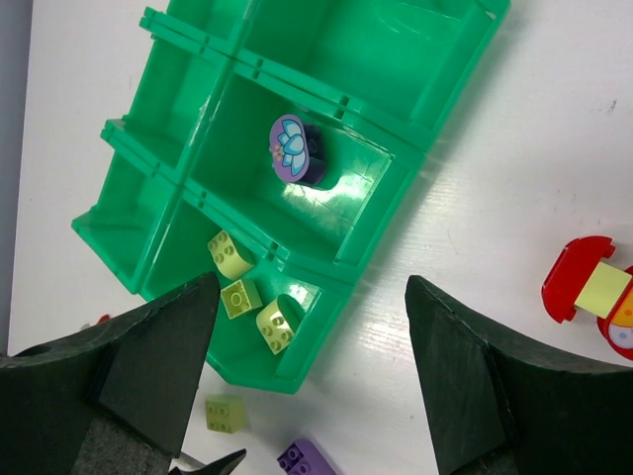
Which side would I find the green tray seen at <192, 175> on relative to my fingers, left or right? left
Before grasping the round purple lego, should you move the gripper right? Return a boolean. False
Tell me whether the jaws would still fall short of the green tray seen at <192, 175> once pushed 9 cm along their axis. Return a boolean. True
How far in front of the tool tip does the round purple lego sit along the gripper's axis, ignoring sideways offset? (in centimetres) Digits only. 20.7
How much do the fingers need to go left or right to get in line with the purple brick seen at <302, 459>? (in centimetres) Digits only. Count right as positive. -1.6
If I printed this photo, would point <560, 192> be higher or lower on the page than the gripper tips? Higher
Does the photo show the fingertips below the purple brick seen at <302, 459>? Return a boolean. False
